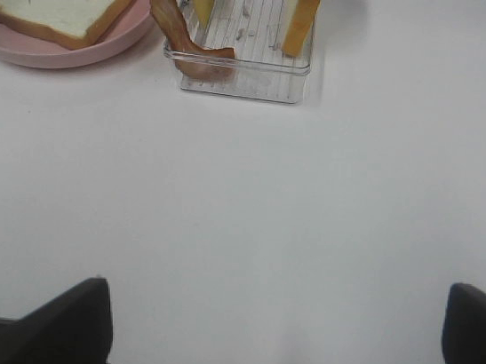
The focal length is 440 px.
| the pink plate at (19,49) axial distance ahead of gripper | 36.1 cm. |
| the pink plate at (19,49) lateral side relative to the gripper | Left. |
